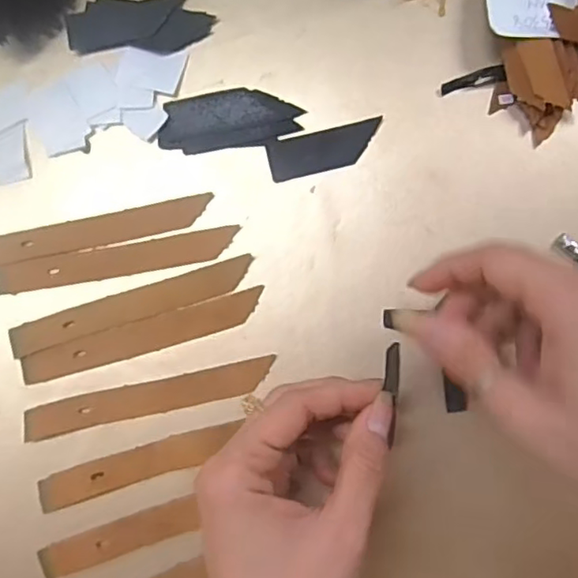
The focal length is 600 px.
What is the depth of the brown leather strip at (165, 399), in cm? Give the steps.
Edges: (23, 426), (269, 371)
Actual size ≈ 12.9 cm
Size in pixels = √((269 − 23)² + (426 − 371)²) = 252 px
Distance = focal length × actual size / size in pixels = 600 × 12.9 / 252 = 30.7 cm
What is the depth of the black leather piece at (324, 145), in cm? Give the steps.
Edges: (265, 151), (381, 123)
Actual size ≈ 6.6 cm
Size in pixels = √((381 − 265)² + (151 − 123)²) = 119 px
Distance = focal length × actual size / size in pixels = 600 × 6.6 / 119 = 33.3 cm
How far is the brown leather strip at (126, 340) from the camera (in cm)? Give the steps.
Edges: (22, 374), (256, 304)
Actual size ≈ 12.9 cm
Size in pixels = √((256 − 22)² + (374 − 304)²) = 244 px
Distance = focal length × actual size / size in pixels = 600 × 12.9 / 244 = 31.7 cm
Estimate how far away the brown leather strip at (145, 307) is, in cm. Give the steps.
Edges: (11, 345), (248, 269)
Actual size ≈ 13.1 cm
Size in pixels = √((248 − 11)² + (345 − 269)²) = 249 px
Distance = focal length × actual size / size in pixels = 600 × 13.1 / 249 = 31.6 cm
